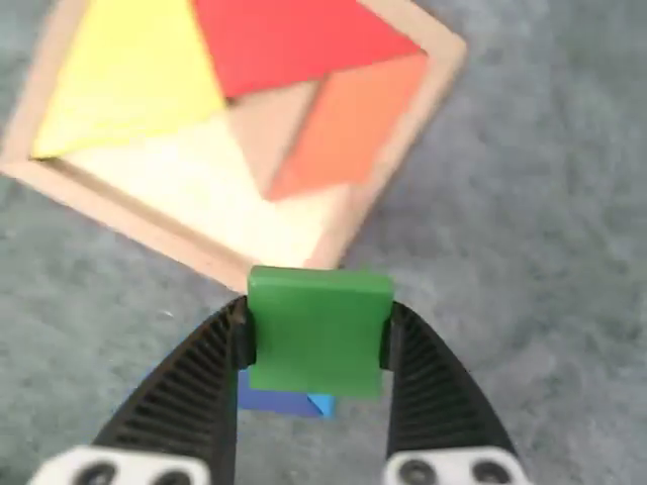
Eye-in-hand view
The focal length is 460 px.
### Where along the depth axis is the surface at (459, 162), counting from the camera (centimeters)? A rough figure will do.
Its depth is about 18 cm.

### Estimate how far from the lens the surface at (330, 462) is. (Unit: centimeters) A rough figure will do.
Maybe 21 cm.

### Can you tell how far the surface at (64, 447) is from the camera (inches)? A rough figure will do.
It's roughly 8 in from the lens.

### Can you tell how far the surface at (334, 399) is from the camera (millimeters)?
About 205 mm from the camera.

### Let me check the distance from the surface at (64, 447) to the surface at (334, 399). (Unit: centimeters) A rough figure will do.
That's roughly 12 cm.

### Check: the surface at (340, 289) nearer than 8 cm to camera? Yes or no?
No.

